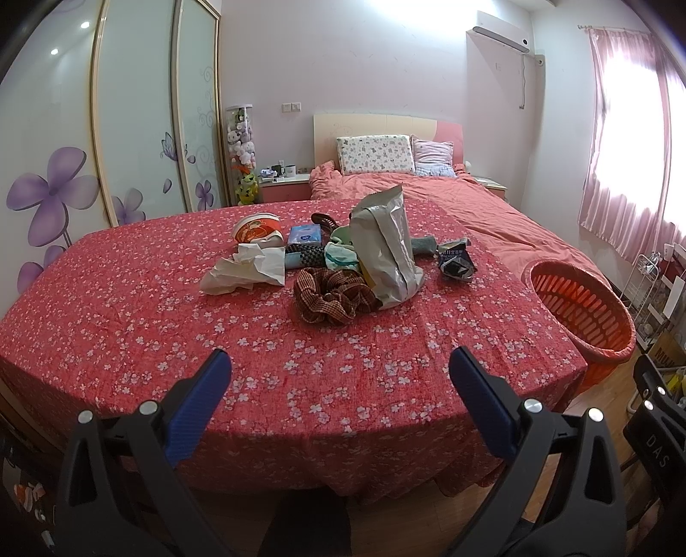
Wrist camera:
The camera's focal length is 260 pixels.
Looking at this photo, what's the depth of the spot at (432, 92)? Report lengths in cm. 197.8
Give a pixel on a crushed dark wrapper, and its distance along the optical axis in cm. (456, 259), 34.4 cm
Point to the tall grey foil bag, then give the depth in cm. (387, 249), 30.0 cm
How far into the scene is the spot at (528, 106), counting from the camera? Report lengths in cm. 200.1
